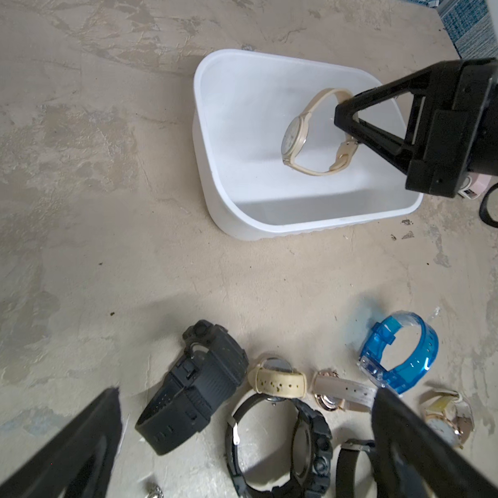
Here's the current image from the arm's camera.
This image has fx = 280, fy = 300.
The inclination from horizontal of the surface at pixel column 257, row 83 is 83 deg.
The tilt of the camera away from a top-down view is 27 deg.
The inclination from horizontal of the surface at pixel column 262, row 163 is 2 deg.
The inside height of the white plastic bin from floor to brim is 0.063 meters.
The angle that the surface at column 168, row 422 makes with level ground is 44 deg.
